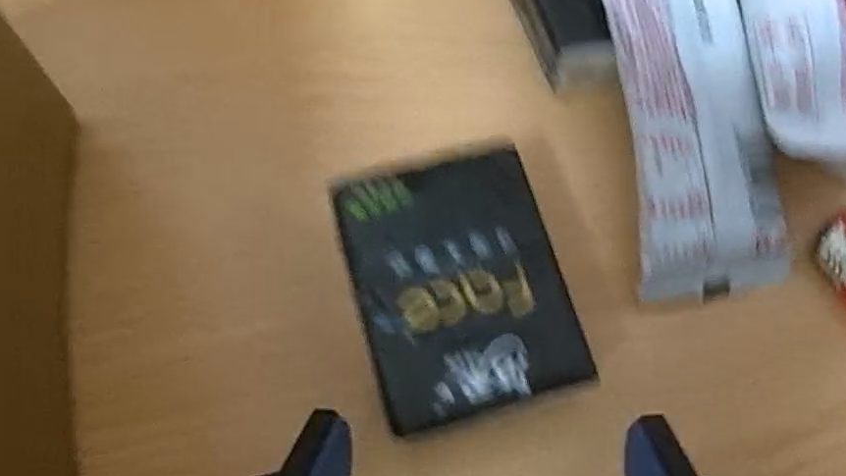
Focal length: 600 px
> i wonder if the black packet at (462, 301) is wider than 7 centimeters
no
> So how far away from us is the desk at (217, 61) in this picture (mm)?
164 millimeters
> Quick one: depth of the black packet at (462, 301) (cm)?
13.1 centimeters
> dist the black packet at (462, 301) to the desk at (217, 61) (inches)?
4.3 inches
